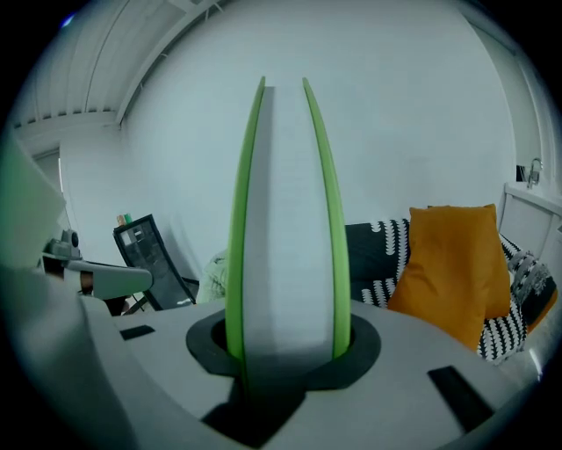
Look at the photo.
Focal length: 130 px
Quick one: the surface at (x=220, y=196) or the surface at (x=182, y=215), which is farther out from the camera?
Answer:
The surface at (x=182, y=215)
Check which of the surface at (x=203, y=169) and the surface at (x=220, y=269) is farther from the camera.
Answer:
The surface at (x=203, y=169)
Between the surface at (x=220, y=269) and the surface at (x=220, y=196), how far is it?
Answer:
About 0.541 m
